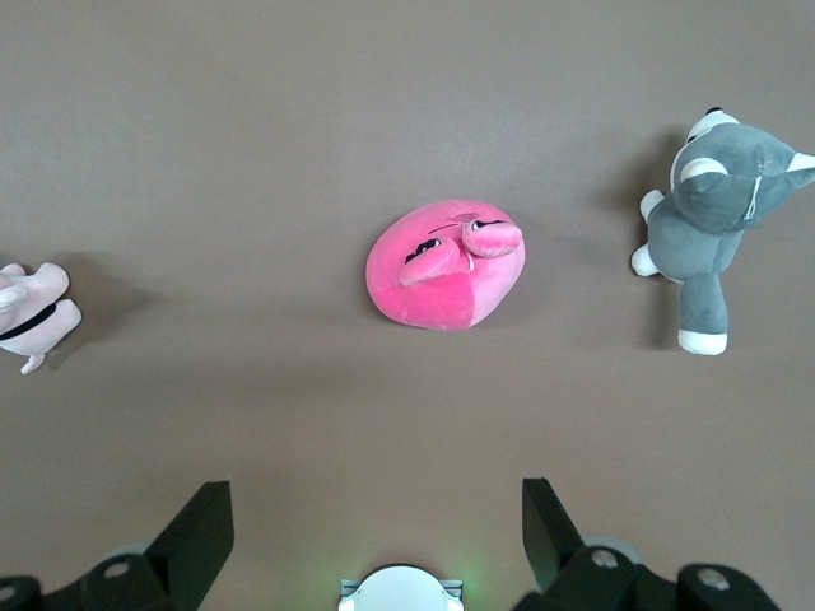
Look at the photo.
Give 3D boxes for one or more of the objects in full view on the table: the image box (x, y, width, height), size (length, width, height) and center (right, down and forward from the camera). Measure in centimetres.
pink round plush toy: [365, 200, 160, 130]; [17.2, 13.9, 16.9]; [3.9, -4.4, 56.9] cm

